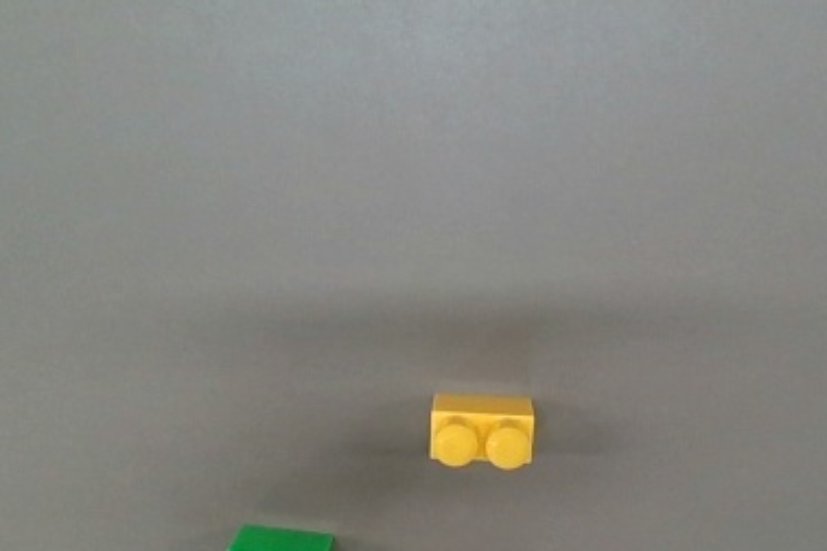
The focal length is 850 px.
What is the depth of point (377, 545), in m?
0.577
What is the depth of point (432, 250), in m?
0.526
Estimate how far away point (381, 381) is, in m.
0.548
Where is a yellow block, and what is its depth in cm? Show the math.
Position in the image: (469, 427)
Opposite edges: (431, 429), (531, 434)
Apparent size = √((531 - 431)² + (434 - 429)²) = 100 px
Physical size ≈ 6.1 cm
Distance from the camera = focal length · physical size / apparent size = 850 · 6.1 / 100 = 51.9 cm
